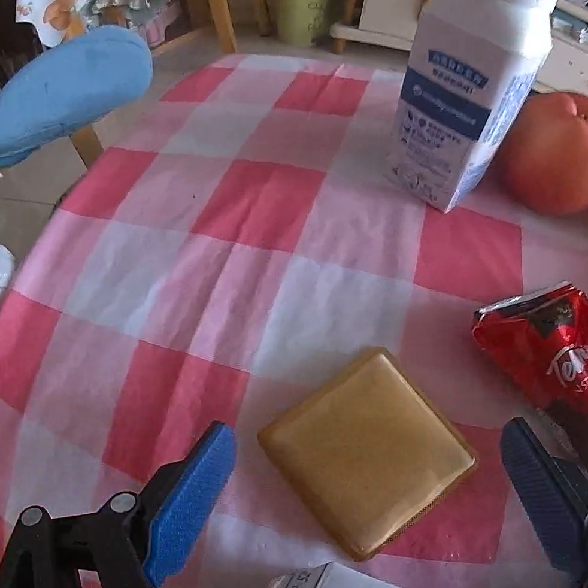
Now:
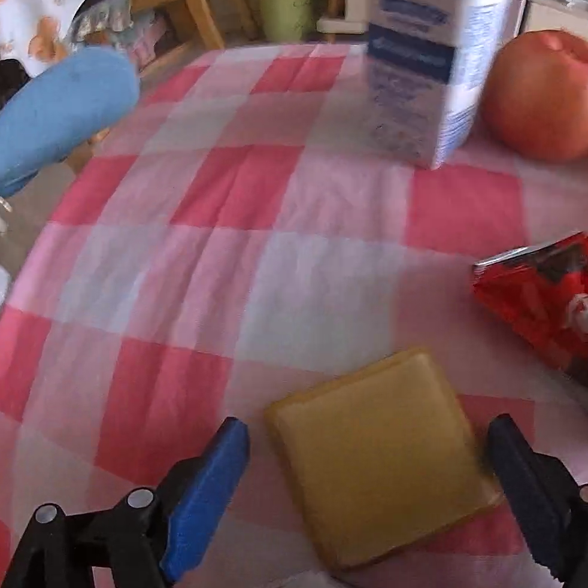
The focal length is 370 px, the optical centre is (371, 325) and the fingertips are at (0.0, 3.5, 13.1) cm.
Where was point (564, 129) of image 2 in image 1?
[570, 187]
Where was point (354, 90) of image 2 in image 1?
[375, 120]
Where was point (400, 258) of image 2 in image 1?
[409, 295]
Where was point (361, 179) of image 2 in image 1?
[379, 215]
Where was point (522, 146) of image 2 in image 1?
[528, 198]
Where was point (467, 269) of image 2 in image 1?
[469, 313]
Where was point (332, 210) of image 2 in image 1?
[350, 242]
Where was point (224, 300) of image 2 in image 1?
[244, 317]
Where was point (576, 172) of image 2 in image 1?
[573, 226]
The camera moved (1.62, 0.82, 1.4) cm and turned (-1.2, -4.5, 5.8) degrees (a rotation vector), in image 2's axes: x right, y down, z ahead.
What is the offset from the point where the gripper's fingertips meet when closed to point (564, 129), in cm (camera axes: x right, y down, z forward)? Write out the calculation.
In image 1: (570, 187)
Lens distortion: too large to triangulate
Depth ~ 13.9 cm
Right of the camera ~ 9.2 cm
Down from the camera ~ -9.3 cm
Offset = (right, down, depth) - fingertips = (9.2, -9.3, 13.9) - (0.0, 3.5, 13.1) = (9.2, -12.8, 0.8) cm
If I closed now, would that point be between the fingertips? no
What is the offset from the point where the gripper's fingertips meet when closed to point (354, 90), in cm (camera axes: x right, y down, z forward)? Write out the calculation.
In image 1: (375, 120)
Lens distortion: large, but it mostly cancels out here
Without the rotation = (375, 120) rotated by (1.2, 4.5, -5.8) degrees = (383, 109)
Disparity in x = 383 - 354 = 29 px
Pixels from centre = 383 - 371 = 12 px
Depth = (focal length * move right - pixels from centre * move ahead) / disparity = (370 * 1.62 - 12 * 1.4) / 29 = (599.4 - 16.8) / 29 = 582.6 / 29 = 20.1 cm
Right of the camera ~ -1.1 cm
Down from the camera ~ -14.9 cm
Offset = (right, down, depth) - fingertips = (-1.1, -14.9, 20.1) - (0.0, 3.5, 13.1) = (-1.1, -18.4, 7.0) cm
If I closed now, would that point be between the fingertips? no
